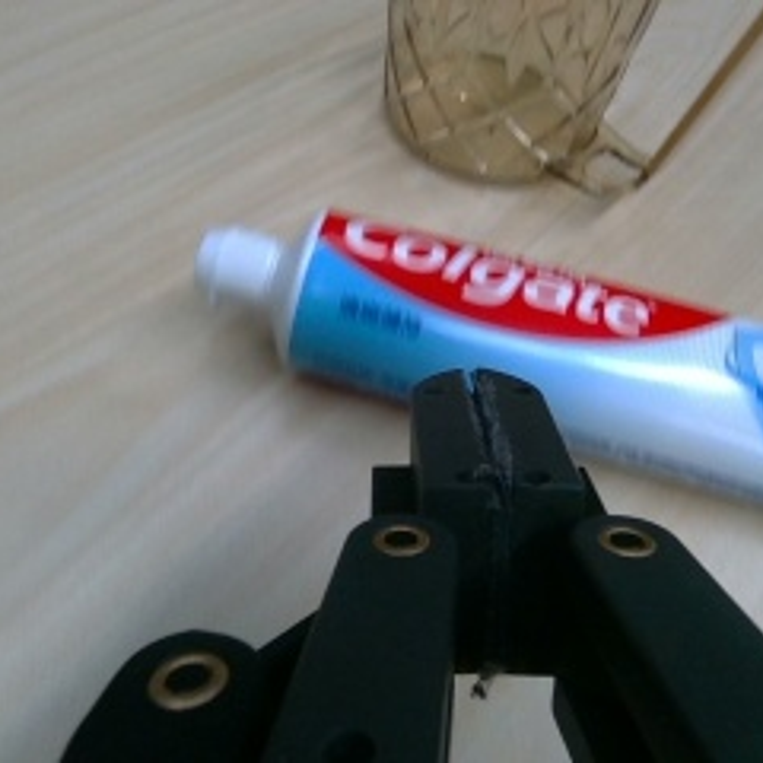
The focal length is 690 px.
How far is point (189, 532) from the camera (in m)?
0.151
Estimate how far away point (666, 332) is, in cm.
15.8
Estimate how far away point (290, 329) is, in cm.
15.4
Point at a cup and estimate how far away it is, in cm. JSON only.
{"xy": [507, 77], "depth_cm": 18.9}
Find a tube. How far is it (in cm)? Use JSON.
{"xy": [627, 357], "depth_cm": 15.5}
